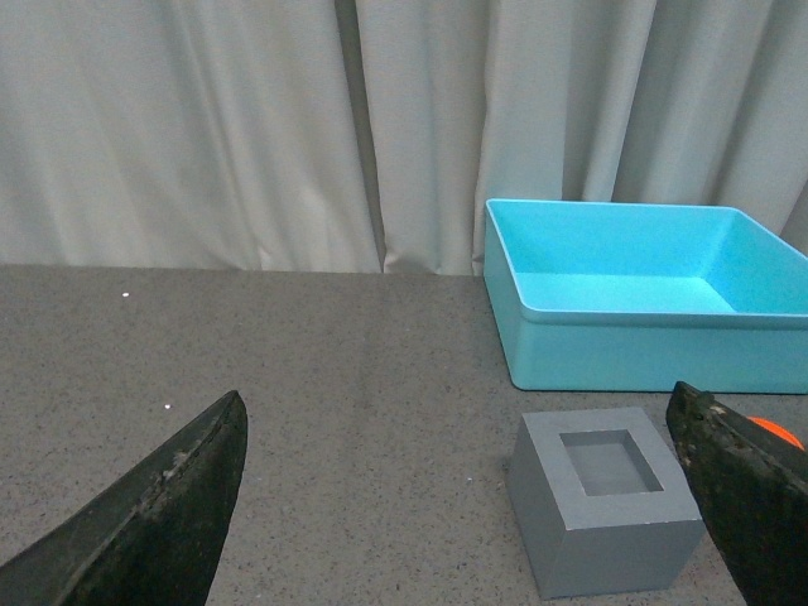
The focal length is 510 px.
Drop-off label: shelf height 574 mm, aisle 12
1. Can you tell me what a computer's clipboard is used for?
It temporarily holds copied or cut data so that it can be pasted somewhere else.
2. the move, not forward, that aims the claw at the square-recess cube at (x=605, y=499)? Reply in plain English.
0.11 meters right and 0.18 meters down to line up with the square-recess cube at (x=605, y=499).
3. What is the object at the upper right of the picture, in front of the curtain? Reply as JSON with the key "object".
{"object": "light blue open bin"}
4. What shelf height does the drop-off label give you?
574 mm
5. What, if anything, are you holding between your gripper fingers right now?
Nothing
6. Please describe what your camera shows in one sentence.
Two dark gripper fingers reach over a speckled grey-brown surface with a grey block that has a square recess, a light blue open bin, a partly hidden orange object and a pale curtain behind.
